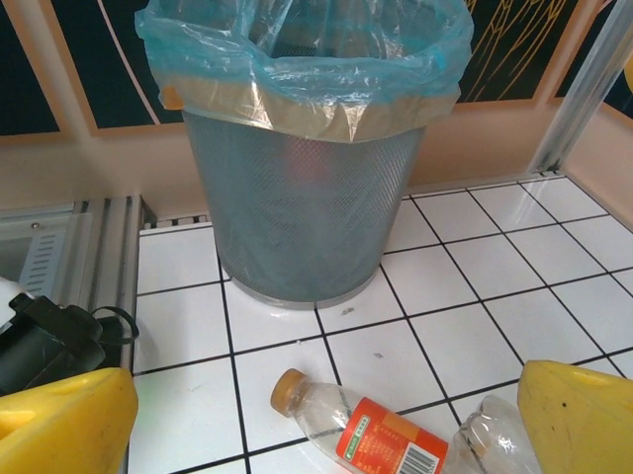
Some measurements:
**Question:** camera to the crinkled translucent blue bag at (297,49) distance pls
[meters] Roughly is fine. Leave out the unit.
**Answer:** 0.44

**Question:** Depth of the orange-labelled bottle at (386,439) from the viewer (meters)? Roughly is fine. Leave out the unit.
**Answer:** 0.30

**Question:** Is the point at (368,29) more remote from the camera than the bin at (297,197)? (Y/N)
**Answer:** Y

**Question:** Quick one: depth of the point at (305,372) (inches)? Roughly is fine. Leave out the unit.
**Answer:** 16

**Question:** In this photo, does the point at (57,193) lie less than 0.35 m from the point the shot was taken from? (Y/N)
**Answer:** N

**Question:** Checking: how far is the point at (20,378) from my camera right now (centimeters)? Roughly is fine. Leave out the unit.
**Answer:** 24

